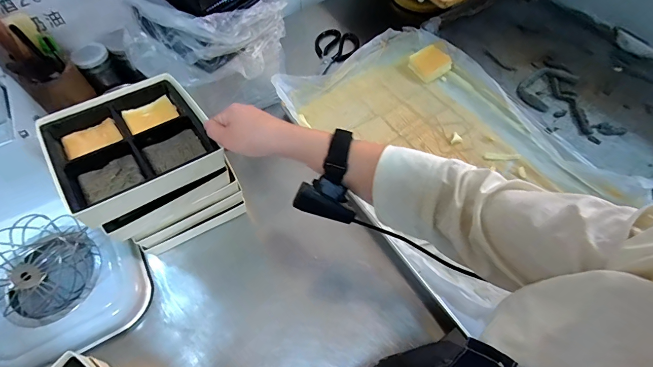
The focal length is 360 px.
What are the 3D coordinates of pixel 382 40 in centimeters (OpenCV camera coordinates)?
(12.4, -31.7, 79.1)

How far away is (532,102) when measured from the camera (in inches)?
29.27

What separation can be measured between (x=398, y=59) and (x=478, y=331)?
583 millimetres

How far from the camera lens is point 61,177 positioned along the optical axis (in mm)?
408

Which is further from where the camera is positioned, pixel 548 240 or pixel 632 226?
pixel 548 240

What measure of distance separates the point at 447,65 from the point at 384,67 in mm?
139

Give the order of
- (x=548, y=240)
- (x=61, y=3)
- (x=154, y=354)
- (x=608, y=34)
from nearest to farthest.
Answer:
(x=548, y=240)
(x=154, y=354)
(x=61, y=3)
(x=608, y=34)

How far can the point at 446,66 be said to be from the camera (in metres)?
0.780

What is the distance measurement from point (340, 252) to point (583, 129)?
0.551 metres

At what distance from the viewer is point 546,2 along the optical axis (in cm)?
87.8

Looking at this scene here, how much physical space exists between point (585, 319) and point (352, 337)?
364 millimetres

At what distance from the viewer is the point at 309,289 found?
1.854 ft

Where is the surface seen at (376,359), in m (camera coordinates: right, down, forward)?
(0.073, 0.255, 0.516)

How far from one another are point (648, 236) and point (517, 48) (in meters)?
0.718

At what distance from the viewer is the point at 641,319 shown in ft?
0.626

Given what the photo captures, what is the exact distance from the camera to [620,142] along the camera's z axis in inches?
27.75

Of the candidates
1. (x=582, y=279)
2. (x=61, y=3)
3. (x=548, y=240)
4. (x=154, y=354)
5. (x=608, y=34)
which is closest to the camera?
(x=582, y=279)

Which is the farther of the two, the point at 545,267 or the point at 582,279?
the point at 545,267

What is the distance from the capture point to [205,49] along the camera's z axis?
52.0 centimetres

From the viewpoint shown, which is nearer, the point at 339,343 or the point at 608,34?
the point at 339,343

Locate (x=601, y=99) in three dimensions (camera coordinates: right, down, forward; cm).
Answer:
(57.9, -17.8, 75.0)

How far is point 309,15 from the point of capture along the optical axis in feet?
3.447

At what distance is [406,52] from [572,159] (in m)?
0.410
